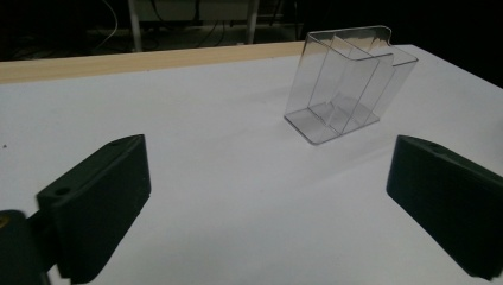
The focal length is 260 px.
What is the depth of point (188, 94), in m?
0.320
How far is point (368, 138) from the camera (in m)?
0.310
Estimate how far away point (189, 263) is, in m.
0.176
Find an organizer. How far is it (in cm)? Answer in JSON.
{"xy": [346, 83], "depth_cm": 23.3}
